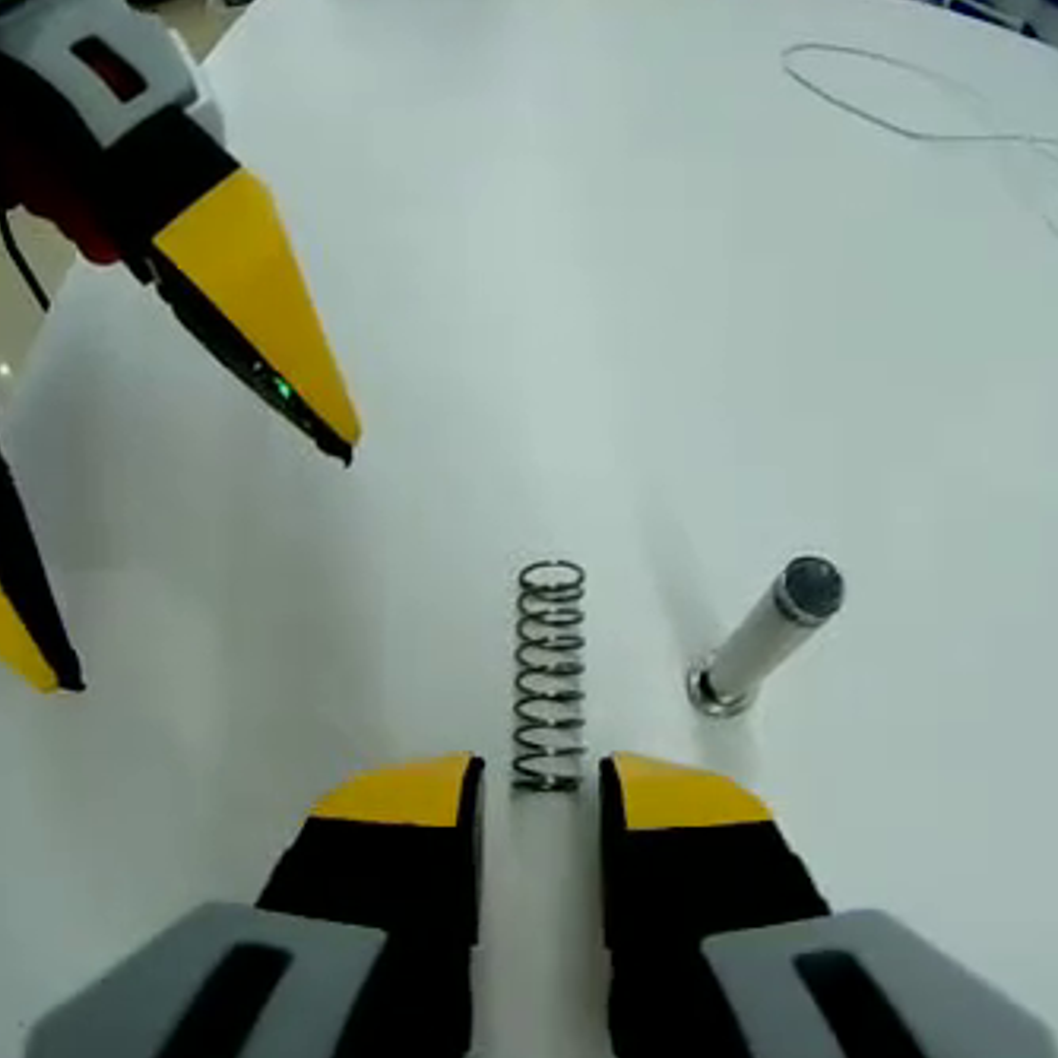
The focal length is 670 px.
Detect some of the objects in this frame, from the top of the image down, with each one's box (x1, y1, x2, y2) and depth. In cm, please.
silver metal cylinder: [687, 554, 846, 716]; 9.6 cm
metal spring: [513, 561, 586, 792]; 13.9 cm

